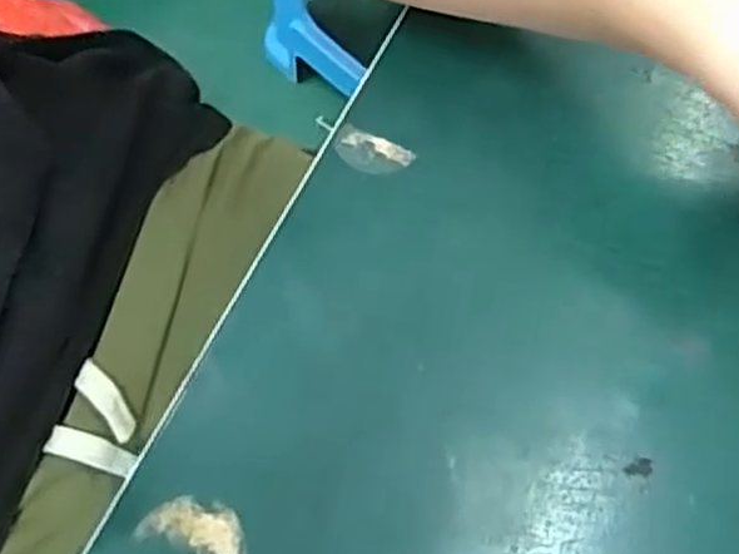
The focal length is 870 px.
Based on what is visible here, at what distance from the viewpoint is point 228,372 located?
0.32m

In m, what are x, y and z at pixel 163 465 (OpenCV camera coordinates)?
(-0.067, 0.062, 0.313)

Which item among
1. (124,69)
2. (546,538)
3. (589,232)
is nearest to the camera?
(546,538)

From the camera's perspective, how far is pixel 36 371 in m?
0.46

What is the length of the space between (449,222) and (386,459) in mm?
91

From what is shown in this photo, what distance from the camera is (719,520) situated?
0.963ft

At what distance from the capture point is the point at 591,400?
0.31m

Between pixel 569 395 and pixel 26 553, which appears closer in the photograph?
pixel 569 395

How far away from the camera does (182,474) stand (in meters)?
0.31

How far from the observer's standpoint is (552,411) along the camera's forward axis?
0.31 m

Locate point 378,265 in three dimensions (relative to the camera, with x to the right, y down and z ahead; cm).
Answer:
(0.4, -0.5, 33.4)

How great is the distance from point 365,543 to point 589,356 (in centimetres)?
10.0

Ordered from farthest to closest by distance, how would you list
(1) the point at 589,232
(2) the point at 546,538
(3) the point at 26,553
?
(3) the point at 26,553, (1) the point at 589,232, (2) the point at 546,538

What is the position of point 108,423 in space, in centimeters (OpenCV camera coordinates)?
(-12.1, 6.7, 44.6)

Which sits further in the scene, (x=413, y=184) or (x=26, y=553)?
(x=26, y=553)

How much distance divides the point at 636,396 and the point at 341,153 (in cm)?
14.5

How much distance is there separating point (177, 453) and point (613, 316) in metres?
0.16

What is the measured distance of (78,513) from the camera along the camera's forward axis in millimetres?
443

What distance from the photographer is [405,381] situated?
31.8 cm

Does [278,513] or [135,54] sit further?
[135,54]

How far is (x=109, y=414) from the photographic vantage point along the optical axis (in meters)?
0.45

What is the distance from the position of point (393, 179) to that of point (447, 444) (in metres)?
0.10

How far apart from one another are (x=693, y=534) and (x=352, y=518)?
0.12 meters
